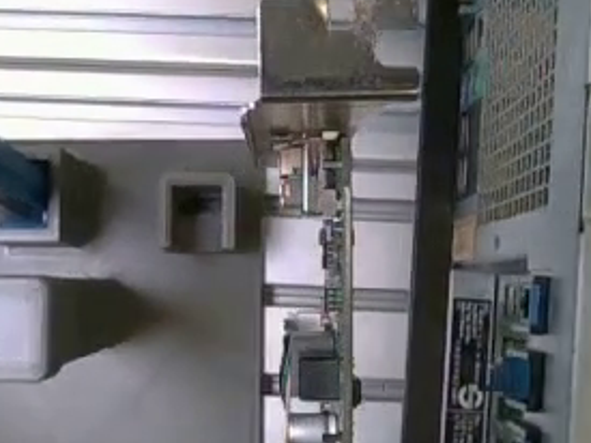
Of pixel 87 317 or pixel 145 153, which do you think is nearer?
pixel 87 317

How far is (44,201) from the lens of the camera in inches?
12.79

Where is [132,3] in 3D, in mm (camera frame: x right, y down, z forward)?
(-73, -97, 377)

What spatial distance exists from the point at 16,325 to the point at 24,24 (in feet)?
0.656

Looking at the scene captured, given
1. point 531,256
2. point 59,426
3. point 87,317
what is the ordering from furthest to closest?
point 59,426 > point 87,317 > point 531,256

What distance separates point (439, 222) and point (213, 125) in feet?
0.347

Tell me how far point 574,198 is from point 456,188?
148 mm

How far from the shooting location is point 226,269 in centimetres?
36.3

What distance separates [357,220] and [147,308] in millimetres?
99

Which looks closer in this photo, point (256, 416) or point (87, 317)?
point (87, 317)

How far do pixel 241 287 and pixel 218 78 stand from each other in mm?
92

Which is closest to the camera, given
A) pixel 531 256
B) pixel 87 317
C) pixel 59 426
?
pixel 531 256

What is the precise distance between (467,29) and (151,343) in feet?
0.605

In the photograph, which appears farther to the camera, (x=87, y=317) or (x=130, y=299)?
(x=130, y=299)

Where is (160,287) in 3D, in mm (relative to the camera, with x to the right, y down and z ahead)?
(-59, 28, 361)

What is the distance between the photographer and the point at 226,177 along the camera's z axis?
328mm

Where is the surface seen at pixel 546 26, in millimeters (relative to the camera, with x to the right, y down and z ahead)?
(69, -53, 239)

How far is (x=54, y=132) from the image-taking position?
0.372m

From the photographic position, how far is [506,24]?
11.23 inches

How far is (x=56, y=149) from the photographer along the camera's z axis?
12.90 inches

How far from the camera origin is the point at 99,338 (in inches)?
13.10

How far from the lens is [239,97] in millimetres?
374

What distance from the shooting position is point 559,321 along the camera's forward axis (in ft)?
0.692
